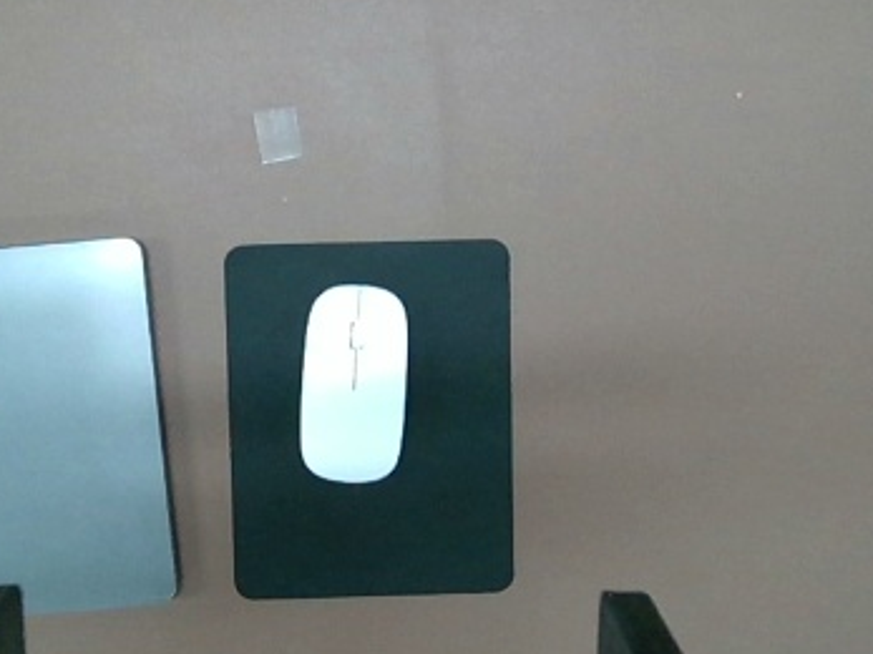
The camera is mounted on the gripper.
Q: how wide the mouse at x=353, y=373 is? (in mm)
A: 56 millimeters
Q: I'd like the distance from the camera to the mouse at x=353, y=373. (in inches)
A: 21.3 inches
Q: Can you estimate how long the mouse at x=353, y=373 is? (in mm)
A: 110 millimeters
